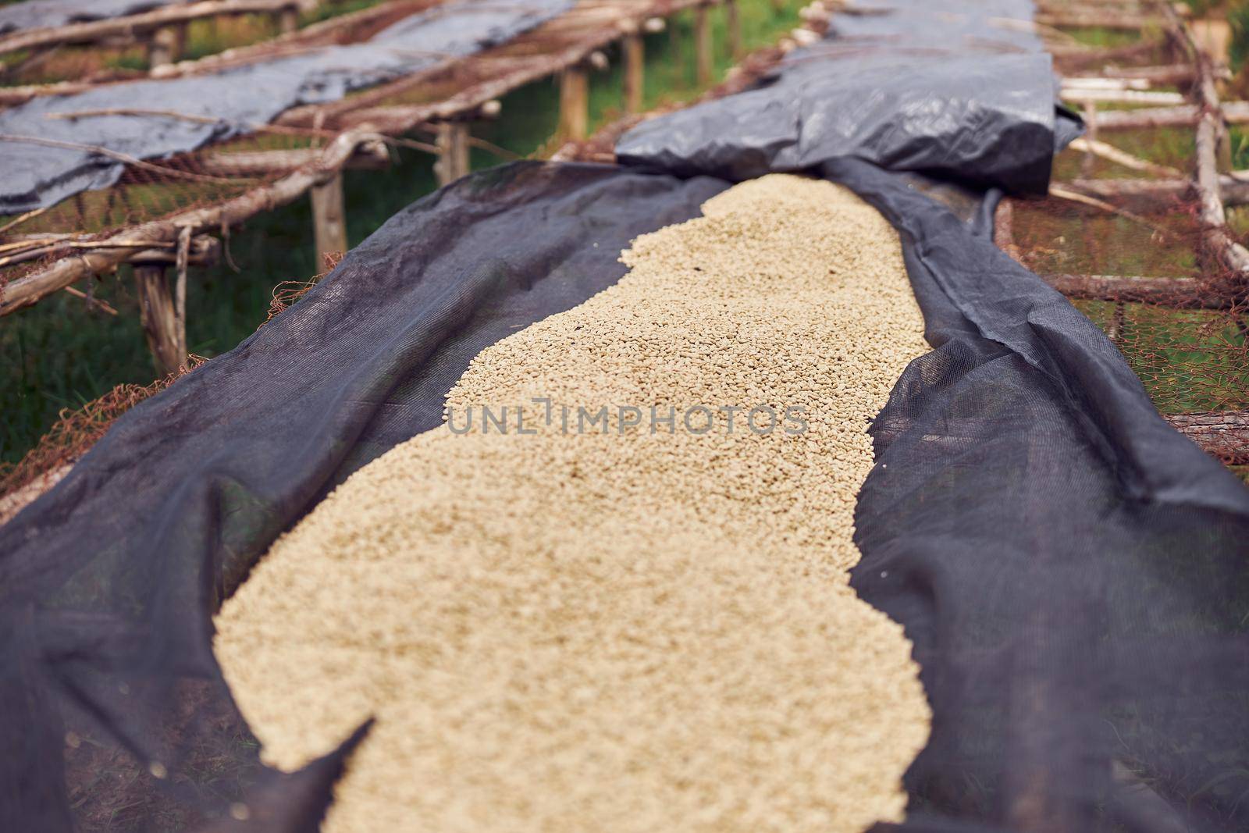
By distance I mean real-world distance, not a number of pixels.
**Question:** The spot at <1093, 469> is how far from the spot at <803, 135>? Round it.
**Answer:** The spot at <803, 135> and the spot at <1093, 469> are 1.8 meters apart.

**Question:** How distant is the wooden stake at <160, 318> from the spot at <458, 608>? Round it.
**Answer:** The real-world distance between the spot at <458, 608> and the wooden stake at <160, 318> is approximately 1.7 meters.

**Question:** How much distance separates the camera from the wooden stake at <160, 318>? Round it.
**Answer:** From the viewpoint of this photo, the wooden stake at <160, 318> is 3.8 meters away.

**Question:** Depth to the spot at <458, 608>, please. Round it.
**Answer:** Relative to the camera, the spot at <458, 608> sits at a depth of 2.5 meters.

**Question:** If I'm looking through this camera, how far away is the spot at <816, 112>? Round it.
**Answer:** By my estimate, the spot at <816, 112> is 4.3 meters from the camera.

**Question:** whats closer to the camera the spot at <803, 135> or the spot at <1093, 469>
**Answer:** Comparing how far the spot at <803, 135> and the spot at <1093, 469> are from the camera, the nearer is the spot at <1093, 469>.

